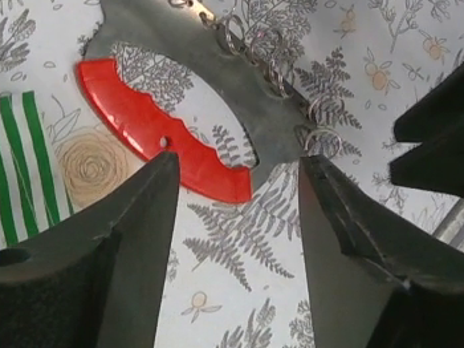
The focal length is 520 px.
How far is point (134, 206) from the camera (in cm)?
9.9
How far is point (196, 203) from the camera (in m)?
0.281
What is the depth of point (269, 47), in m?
0.311
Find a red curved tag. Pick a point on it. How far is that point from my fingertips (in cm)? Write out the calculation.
Where the fingertips would meet: pixel (235, 164), depth ~ 14.9 cm
Red curved tag: pixel (129, 112), depth ~ 26.5 cm
Forward = object depth - fingertip depth = 26.5 - 14.9 = 11.6 cm
Right of the fingertips ~ -5.7 cm
Down from the fingertips ~ -1.2 cm
Straight-line distance = sqrt(forward**2 + right**2 + down**2) = sqrt(11.6**2 + (-5.7)**2 + (-1.2)**2) = 13.0 cm
